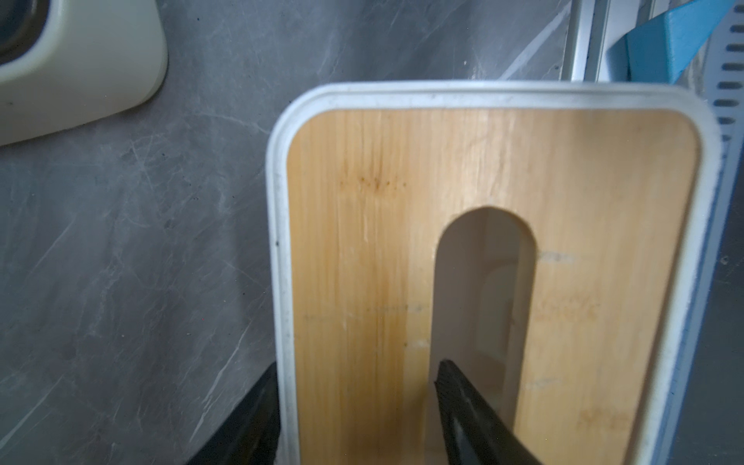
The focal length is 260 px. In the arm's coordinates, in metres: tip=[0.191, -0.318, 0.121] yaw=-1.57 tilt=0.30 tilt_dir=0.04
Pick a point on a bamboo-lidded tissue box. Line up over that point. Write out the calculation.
Bamboo-lidded tissue box: at (567, 178)
Going straight down, the gripper lands at: (364, 375)
Gap right in the image ≈ 0.059 m
Gap up in the image ≈ 0.066 m
Image right, in the arm's axes = (cos(yaw), sin(yaw)) = (cos(-1.57), sin(-1.57)) = (0.001, -1.000)
Image up, in the arm's axes = (-sin(yaw), cos(yaw)) = (1.000, 0.001)
Move = gap right × image right + gap up × image up = 0.059 × (0.001, -1.000) + 0.066 × (1.000, 0.001) = (0.066, -0.059) m
Goal = tip + move = (0.191, -0.318) + (0.066, -0.059) = (0.257, -0.377) m
Distance to move = √(0.066² + (-0.059)²) = 0.089 m
Already lined up (within 0.02 m)? 0.089 ≥ 0.02, so no
